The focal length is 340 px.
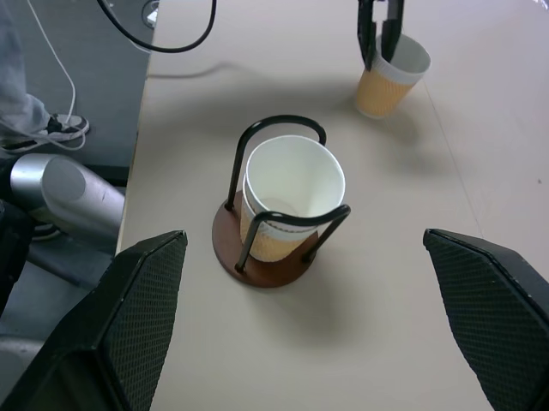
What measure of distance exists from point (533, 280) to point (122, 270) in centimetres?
8.4

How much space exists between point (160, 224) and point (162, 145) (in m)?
0.09

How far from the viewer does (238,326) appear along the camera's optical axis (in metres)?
0.28

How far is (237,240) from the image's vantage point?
12.39 inches

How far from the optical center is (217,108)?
0.40m

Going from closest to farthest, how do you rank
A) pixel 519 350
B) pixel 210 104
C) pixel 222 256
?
pixel 519 350, pixel 222 256, pixel 210 104

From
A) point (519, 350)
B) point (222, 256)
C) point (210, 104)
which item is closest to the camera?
point (519, 350)

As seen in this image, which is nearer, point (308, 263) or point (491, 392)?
point (491, 392)

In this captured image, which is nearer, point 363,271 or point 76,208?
point 363,271

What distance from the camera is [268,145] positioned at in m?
0.25

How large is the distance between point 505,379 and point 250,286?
24.2 centimetres

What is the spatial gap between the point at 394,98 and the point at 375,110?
0.087 feet

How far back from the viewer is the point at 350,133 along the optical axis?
41.6 cm

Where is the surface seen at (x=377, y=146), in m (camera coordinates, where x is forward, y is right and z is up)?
(0.415, 0.131, 0.073)

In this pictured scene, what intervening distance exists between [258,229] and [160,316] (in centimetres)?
16.7

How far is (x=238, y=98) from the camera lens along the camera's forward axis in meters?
0.41

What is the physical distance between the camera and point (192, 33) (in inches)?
17.61

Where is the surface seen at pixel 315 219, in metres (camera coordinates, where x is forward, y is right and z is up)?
(0.215, 0.029, -0.008)

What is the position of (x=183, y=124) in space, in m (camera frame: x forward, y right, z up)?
(0.373, -0.095, 0.090)

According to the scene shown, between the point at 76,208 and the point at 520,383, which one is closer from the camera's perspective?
the point at 520,383

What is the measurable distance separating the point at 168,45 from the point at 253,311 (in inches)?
13.55

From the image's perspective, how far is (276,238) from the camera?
9.84 inches

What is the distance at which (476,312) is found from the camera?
78mm
